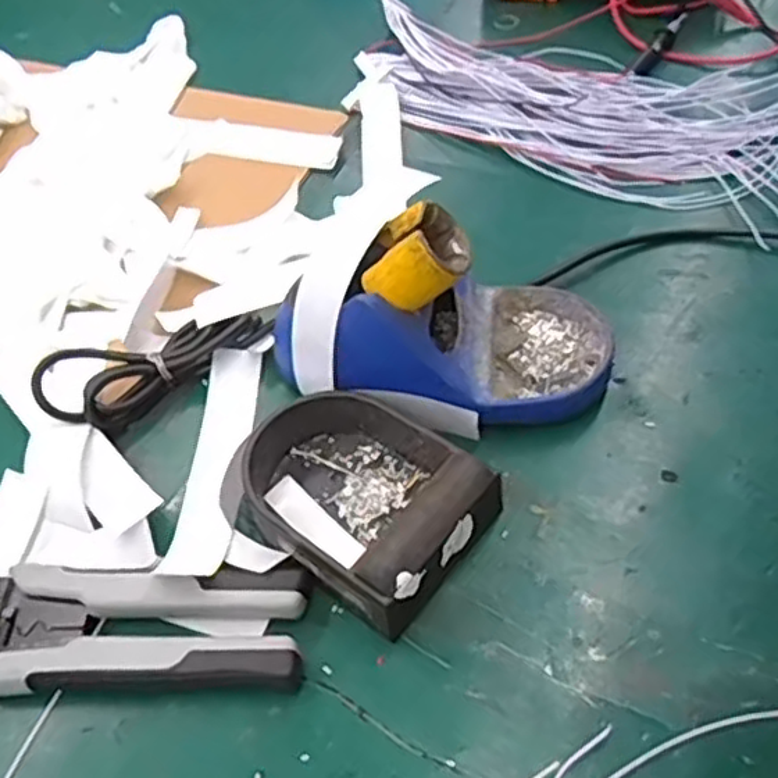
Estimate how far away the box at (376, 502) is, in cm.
34.2
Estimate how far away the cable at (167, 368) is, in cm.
40.5
